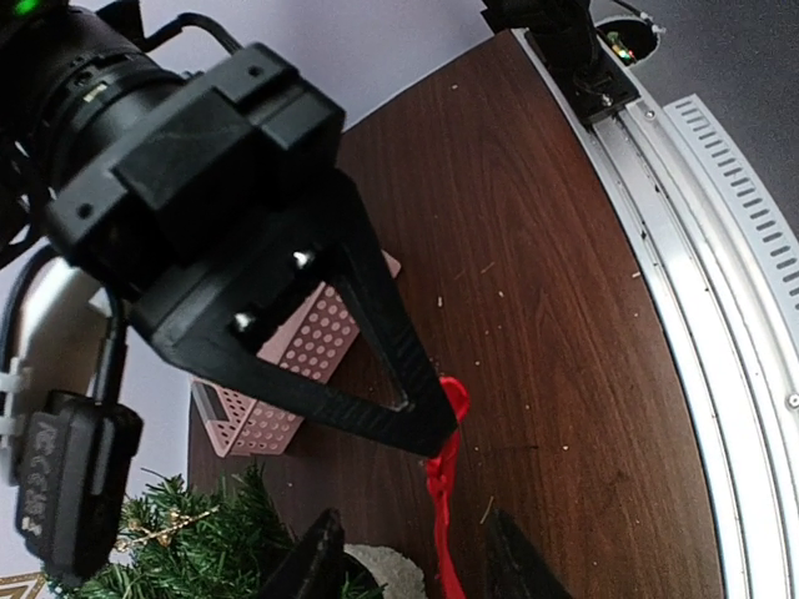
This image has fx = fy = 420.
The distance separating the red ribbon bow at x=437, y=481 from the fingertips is 3 centimetres.
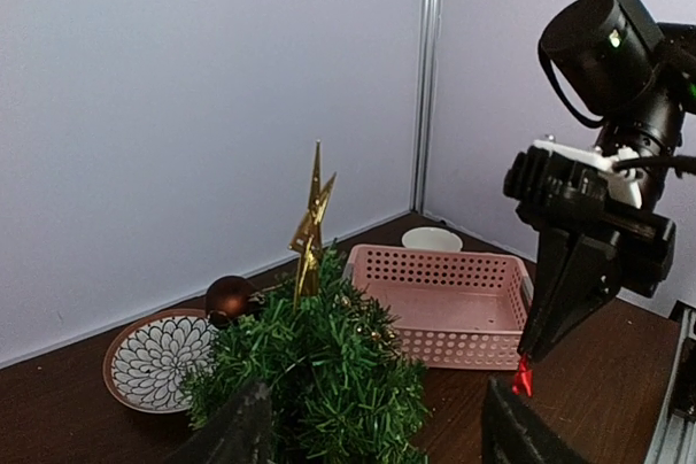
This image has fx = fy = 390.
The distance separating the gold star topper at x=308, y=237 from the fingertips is 13 centimetres.
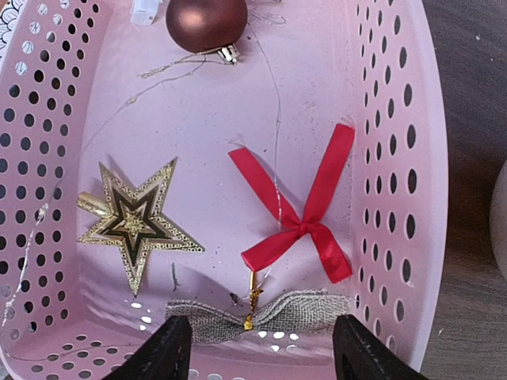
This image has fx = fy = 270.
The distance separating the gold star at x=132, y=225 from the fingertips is 11 centimetres.
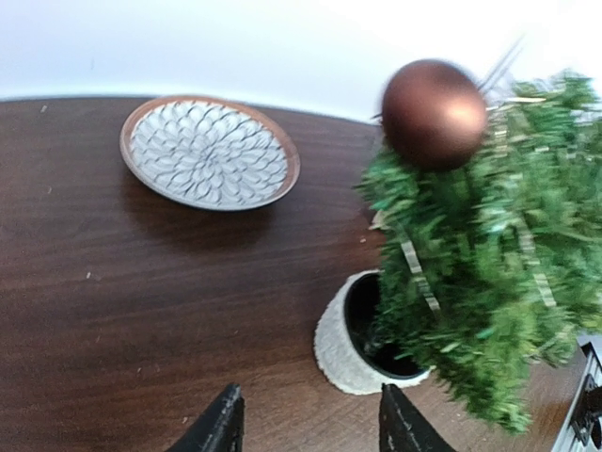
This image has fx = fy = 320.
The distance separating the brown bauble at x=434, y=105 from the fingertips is 11 centimetres.
